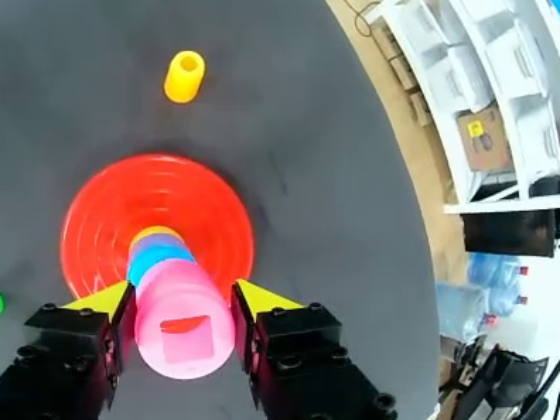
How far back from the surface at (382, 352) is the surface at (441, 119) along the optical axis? Depth difference is 0.930 m.
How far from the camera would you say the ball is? I can't answer that: there isn't a ball in the photo.
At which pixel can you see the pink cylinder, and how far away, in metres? (184, 334), 0.084 m
